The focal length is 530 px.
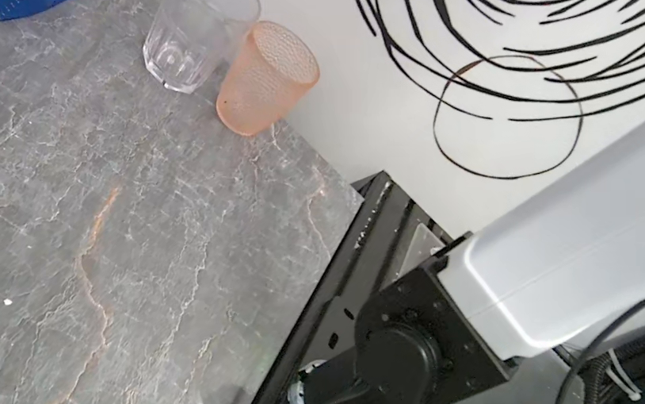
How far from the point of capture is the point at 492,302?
0.946 feet

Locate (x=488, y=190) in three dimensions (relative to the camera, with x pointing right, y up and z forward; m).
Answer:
(0.157, 0.010, 0.630)

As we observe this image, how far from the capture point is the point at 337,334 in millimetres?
443

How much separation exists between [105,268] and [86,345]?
0.055 metres

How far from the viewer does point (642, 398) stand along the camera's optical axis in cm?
64.9

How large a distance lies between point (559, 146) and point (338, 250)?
224 millimetres

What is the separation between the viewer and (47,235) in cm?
31.8

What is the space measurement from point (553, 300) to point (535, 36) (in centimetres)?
33.5

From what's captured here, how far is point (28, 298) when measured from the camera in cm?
28.7

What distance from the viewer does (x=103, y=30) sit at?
1.534ft

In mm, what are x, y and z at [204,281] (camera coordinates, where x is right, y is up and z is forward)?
(-88, -56, 392)

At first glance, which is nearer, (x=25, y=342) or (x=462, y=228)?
(x=25, y=342)

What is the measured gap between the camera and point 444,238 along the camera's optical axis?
2.148 feet

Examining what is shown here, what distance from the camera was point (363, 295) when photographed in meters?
0.506

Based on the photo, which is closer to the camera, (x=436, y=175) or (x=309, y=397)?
(x=309, y=397)

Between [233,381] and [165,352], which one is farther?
[233,381]

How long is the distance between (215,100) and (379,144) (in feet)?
0.663

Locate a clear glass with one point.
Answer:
[196, 25]

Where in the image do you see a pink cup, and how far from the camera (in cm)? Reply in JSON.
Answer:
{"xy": [267, 78], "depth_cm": 46.5}
